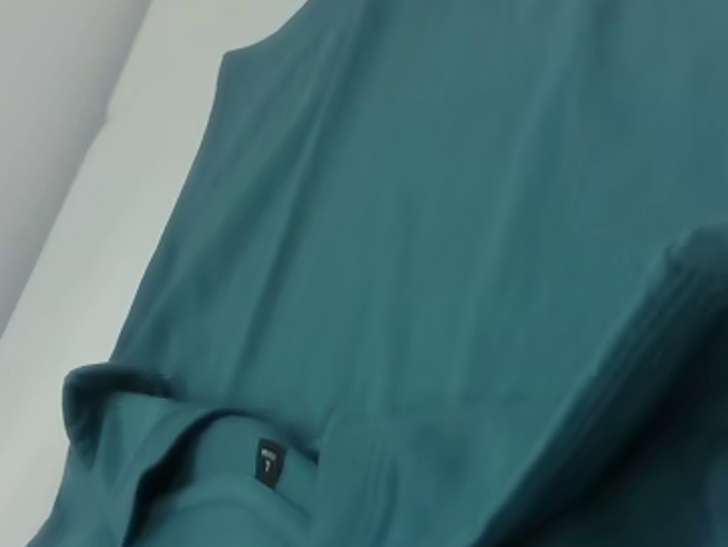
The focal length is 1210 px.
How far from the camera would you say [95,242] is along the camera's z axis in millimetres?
901

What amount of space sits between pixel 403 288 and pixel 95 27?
779 mm

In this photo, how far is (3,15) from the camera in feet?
3.599

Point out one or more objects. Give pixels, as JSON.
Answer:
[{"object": "label", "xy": [270, 461]}]

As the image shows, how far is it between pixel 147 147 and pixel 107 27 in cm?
29.2

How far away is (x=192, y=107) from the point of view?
0.849 meters

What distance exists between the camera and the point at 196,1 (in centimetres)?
100.0

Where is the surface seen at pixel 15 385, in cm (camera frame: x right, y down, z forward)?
(-25.9, 8.3, 90.1)

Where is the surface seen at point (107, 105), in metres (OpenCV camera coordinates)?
(-0.236, -0.154, 1.135)

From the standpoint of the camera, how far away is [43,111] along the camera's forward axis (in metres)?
1.100

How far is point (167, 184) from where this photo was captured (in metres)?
0.803

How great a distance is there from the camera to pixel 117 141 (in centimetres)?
100.6

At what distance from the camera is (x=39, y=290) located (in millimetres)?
984
